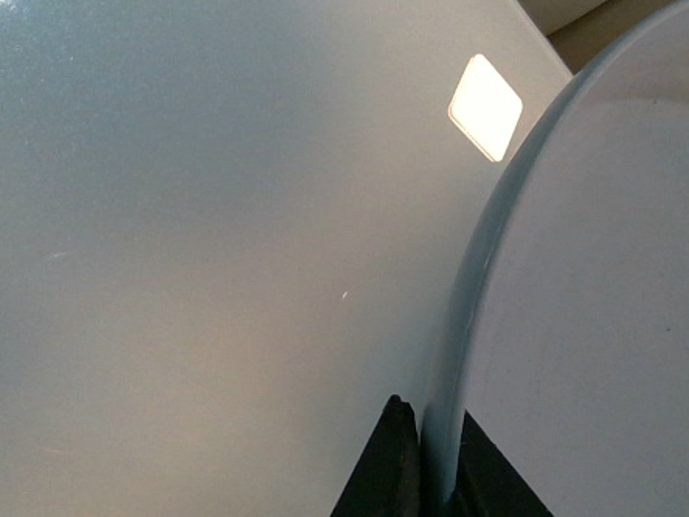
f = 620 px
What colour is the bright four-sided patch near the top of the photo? The bright patch is white.
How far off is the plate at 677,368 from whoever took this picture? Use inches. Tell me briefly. Somewhere near 5.6 inches.
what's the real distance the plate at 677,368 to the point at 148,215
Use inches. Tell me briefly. Looks like 11.5 inches.
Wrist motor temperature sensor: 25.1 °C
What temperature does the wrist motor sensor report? The wrist motor sensor reports 25.1 °C.
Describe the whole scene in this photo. A pale, smooth surface with a soft sheen fills most of the left side, with a bright four-sided patch near its upper edge. On the right is a pale object with a curved rim, and two black gripper fingers sit on either side of that rim at the bottom. A small brownish area shows in the top right corner.
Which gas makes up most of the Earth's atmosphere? Nitrogen makes up most of the Earth's atmosphere.
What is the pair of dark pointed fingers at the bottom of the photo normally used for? Gripping and holding objects
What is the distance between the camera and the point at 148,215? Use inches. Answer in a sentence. The depth is 14.0 inches.
